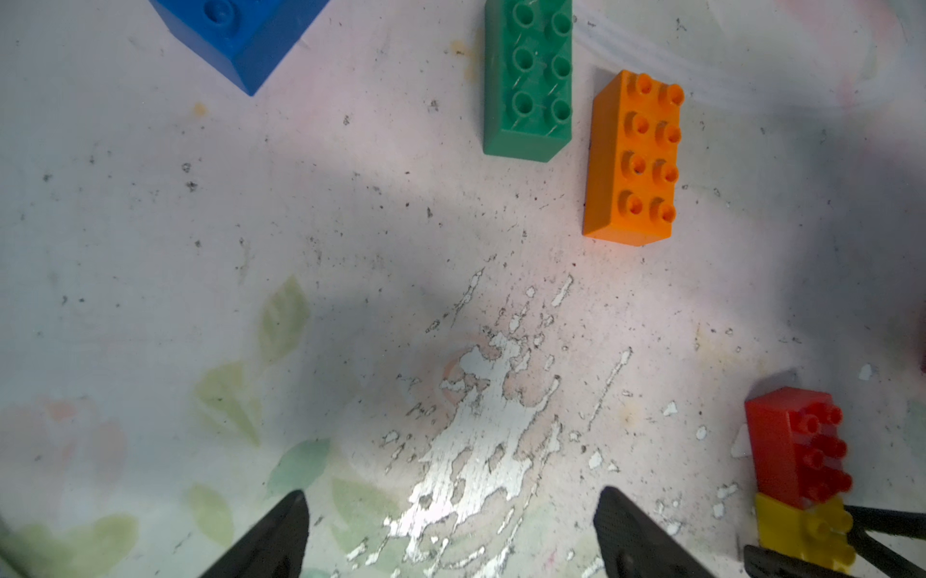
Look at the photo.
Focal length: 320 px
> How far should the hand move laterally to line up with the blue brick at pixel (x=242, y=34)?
6.9 cm left
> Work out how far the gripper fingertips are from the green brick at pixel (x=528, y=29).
around 15.8 cm
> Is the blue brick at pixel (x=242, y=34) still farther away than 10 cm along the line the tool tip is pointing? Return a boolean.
false
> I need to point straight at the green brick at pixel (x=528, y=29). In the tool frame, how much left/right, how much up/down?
3.0 cm right and 12.2 cm up
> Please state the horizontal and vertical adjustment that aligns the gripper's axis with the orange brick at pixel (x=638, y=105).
8.1 cm right and 9.8 cm up
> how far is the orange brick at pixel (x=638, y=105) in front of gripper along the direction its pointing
around 10.1 cm
